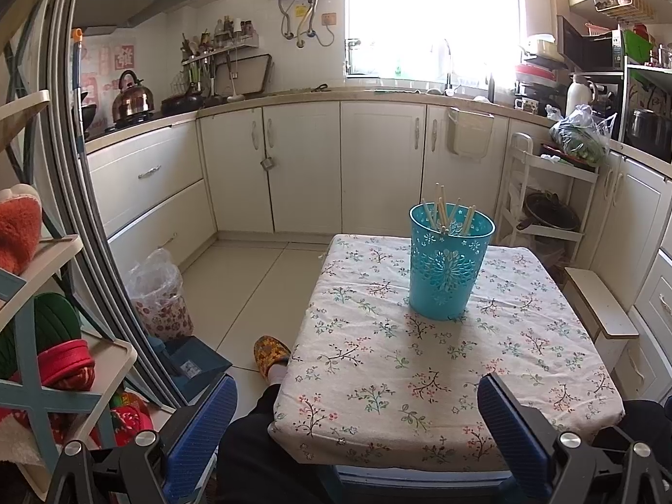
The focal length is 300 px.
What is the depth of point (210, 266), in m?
1.411
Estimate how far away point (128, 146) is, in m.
0.799
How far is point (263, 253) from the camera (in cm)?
150.1
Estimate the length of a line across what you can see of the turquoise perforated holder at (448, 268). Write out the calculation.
Physical size ≈ 10.8 cm
Edges: (410, 261), (482, 262)
Size in the image = √((482 − 410)² + (262 − 261)²) = 72 px
